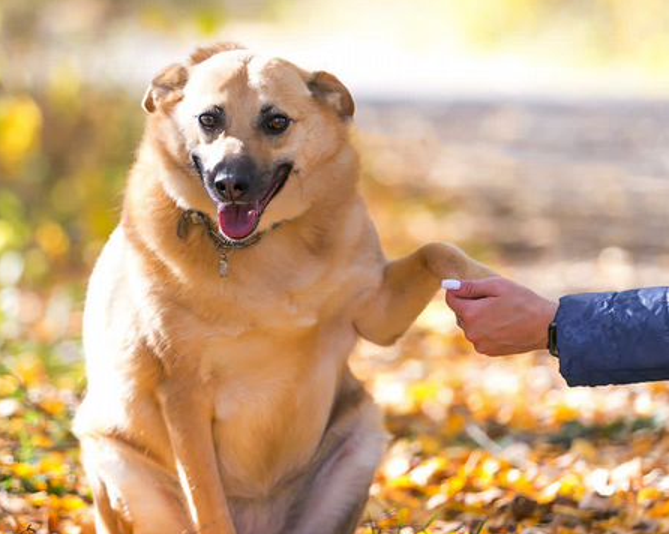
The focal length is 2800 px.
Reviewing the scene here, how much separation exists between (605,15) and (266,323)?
35.5 metres

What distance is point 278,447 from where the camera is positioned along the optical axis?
25.2 ft

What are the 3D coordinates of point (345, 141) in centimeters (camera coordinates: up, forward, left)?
(34, 769, -3)

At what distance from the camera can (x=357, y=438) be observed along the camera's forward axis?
312 inches

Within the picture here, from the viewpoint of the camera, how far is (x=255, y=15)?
56608 mm

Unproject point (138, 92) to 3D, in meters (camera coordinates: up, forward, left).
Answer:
(1.24, 19.81, 1.39)

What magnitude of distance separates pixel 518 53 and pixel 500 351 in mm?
38240

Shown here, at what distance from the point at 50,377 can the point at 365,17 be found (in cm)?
4523

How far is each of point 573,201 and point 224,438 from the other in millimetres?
14826

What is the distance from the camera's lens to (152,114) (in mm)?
7772

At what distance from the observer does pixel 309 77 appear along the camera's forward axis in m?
7.69

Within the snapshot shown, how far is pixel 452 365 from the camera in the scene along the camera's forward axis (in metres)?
13.4

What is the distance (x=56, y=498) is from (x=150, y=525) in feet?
4.04

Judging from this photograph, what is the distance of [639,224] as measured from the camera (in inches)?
792

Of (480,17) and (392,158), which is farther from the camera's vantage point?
(480,17)

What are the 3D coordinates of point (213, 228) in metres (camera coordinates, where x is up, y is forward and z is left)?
(0.10, 7.43, 0.32)

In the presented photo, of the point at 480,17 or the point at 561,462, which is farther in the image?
the point at 480,17

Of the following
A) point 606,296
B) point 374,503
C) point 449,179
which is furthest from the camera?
point 449,179

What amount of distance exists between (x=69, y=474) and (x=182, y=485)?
5.44 ft

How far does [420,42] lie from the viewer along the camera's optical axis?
50.4m

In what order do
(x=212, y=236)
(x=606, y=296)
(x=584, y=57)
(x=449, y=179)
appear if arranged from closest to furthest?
1. (x=606, y=296)
2. (x=212, y=236)
3. (x=449, y=179)
4. (x=584, y=57)

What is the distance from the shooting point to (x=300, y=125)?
7.46m

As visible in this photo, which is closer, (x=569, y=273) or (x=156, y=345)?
(x=156, y=345)
